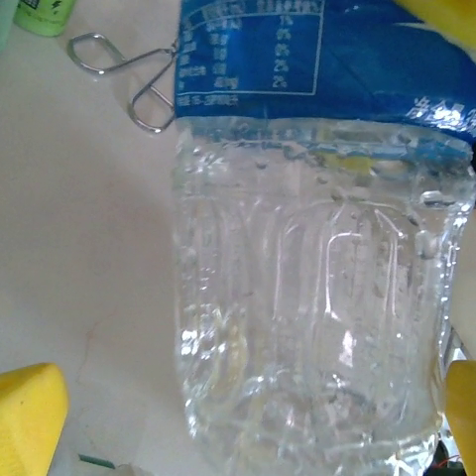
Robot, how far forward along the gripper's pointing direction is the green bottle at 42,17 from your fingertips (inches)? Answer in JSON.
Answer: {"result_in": 10.6}
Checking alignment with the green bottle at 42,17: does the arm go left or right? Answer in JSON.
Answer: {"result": "left"}
